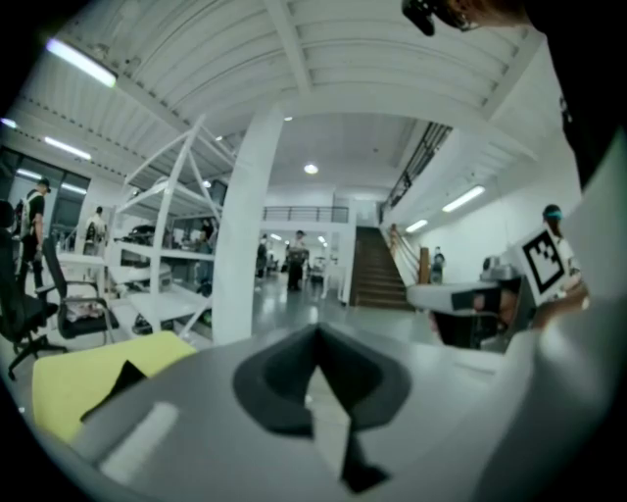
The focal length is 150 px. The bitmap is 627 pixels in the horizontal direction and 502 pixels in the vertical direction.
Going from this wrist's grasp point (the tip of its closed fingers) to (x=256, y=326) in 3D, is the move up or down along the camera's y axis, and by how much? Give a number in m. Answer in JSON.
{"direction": "down", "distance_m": 0.767}

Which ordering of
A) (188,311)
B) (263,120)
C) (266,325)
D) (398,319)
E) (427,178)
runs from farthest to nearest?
(427,178)
(398,319)
(266,325)
(263,120)
(188,311)

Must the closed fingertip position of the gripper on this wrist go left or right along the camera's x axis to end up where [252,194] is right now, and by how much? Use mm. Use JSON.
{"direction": "left", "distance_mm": 511}

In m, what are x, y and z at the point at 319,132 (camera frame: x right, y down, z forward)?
(0.186, -4.482, 4.691)

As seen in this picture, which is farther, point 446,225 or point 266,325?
point 446,225

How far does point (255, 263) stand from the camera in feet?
3.903

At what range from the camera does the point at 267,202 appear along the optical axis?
7236 mm

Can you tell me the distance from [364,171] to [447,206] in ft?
15.266

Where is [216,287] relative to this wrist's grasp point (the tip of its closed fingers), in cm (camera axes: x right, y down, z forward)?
(-75.7, 22.2, 87.1)

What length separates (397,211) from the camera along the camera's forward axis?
4.153 metres

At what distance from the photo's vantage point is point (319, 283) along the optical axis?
5023mm

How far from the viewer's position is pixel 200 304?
1015 millimetres

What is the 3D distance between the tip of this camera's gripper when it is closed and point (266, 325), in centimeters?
170.8

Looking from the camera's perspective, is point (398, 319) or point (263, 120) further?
point (398, 319)

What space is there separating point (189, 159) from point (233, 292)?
978 millimetres

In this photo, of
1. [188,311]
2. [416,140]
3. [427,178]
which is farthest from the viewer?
[416,140]

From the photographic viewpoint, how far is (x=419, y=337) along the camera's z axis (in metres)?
1.360

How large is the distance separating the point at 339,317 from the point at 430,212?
149.22 inches

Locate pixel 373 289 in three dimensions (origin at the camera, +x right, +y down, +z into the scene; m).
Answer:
(1.289, 0.840, 3.057)

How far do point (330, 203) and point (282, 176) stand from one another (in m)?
2.934

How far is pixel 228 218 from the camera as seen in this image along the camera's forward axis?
3.337 ft

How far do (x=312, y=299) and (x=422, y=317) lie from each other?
2095 mm

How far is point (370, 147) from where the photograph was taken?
16.964ft

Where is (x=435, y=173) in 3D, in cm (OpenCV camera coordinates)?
(221.1, -144.2, 207.5)

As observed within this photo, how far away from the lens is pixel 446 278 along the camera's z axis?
3183 millimetres

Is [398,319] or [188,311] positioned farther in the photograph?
[398,319]

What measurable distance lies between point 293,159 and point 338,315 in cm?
683.0
